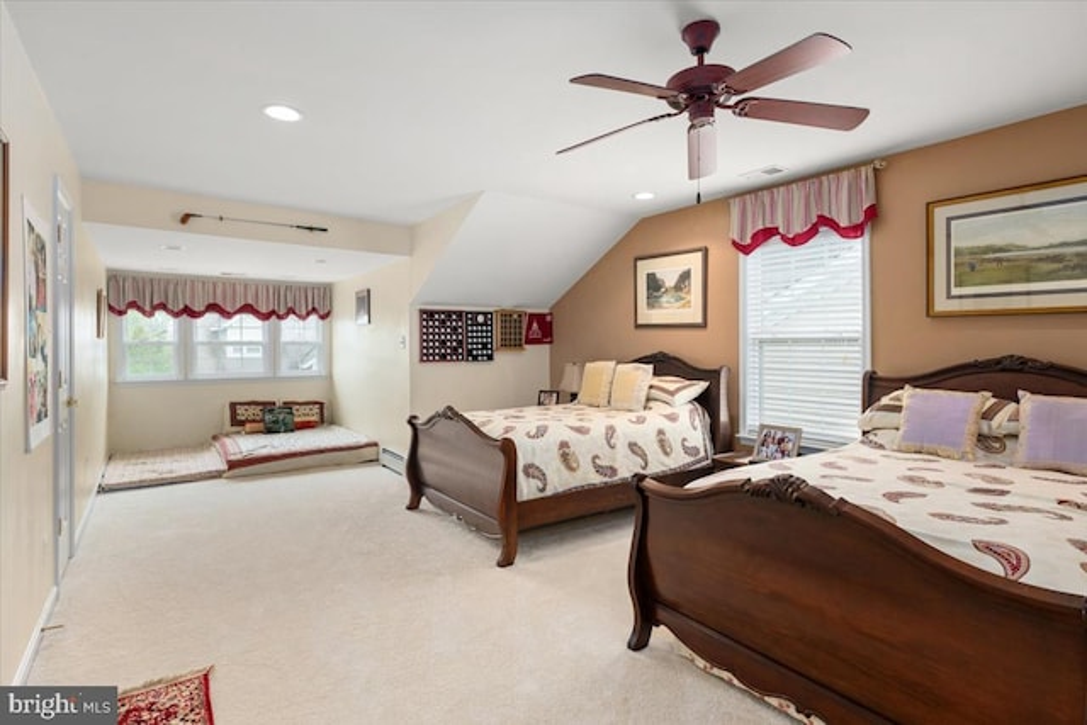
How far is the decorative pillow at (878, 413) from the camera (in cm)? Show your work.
Edges: (858, 420), (901, 420)
Real size ≈ 24.6 cm
Size in pixels = 901 − 858 = 43 px
Focal length ≈ 550 px
Depth = focal length × real size ÷ size in pixels = 550 × 24.6 ÷ 43 = 314.7 cm
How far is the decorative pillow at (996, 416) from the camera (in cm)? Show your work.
Edges: (998, 397), (998, 437)
Real size ≈ 19.7 cm
Size in pixels = 437 − 397 = 40 px
Depth = focal length × real size ÷ size in pixels = 550 × 19.7 ÷ 40 = 270.9 cm
